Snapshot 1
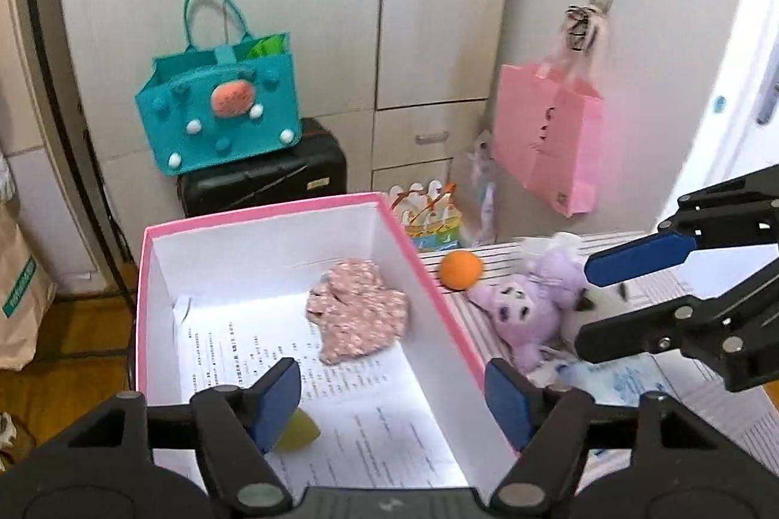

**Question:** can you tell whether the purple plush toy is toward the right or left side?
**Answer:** right

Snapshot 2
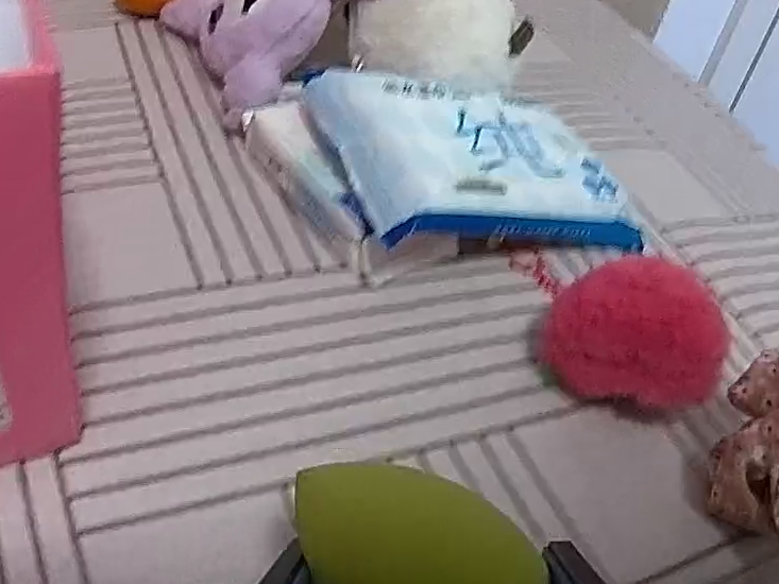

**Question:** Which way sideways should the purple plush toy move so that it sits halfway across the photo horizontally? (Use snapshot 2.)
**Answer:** right

